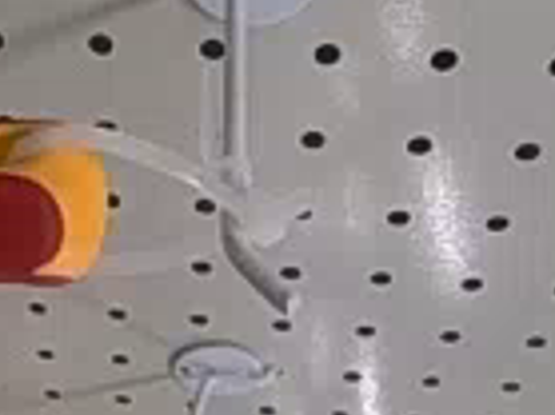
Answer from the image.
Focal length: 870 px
Please report the distance between the lens and point 509,9. Use mm.
217
Point 537,77 to point 509,9, how far? Use mm.
23
What's the camera depth reading for point 213,65? Use mm.
227
